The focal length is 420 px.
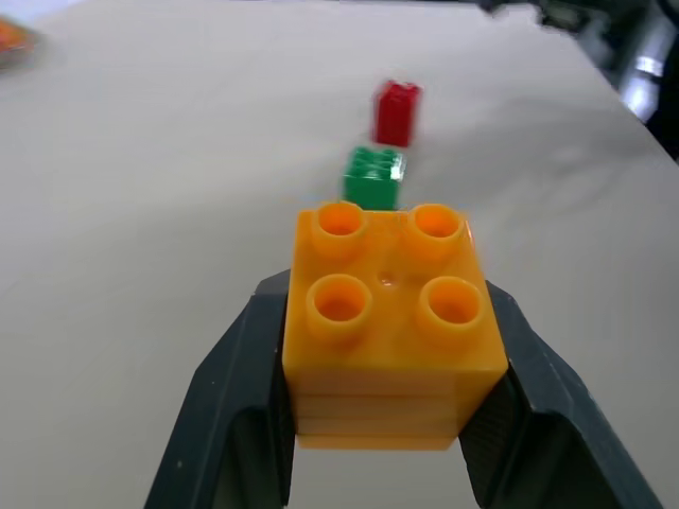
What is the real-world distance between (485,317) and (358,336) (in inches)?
0.85

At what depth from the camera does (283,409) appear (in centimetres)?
6.4

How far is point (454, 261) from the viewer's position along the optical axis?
0.244 feet

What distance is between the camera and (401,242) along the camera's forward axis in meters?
0.077

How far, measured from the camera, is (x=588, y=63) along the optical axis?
1.614 feet

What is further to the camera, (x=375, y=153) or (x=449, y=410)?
(x=375, y=153)

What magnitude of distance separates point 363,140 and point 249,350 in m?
0.304

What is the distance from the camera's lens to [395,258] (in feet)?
0.244

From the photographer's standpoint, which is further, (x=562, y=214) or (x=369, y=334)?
(x=562, y=214)

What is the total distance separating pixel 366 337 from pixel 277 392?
0.051ft

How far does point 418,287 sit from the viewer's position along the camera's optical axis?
7.0cm

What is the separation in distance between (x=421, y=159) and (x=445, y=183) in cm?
3.5

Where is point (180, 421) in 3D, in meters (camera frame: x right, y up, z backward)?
(-0.021, -0.022, -0.056)

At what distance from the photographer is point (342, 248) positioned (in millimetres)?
72

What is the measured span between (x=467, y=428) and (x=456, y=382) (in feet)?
0.055

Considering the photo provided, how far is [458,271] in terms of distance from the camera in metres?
0.073

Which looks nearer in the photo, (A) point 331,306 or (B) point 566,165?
(A) point 331,306

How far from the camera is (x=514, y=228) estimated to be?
25.4cm

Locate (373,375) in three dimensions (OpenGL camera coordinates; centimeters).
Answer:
(0.5, -1.8, -6.2)

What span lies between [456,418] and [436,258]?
0.028m

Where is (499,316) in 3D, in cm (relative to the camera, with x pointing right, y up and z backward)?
(2.8, -1.1, -7.2)
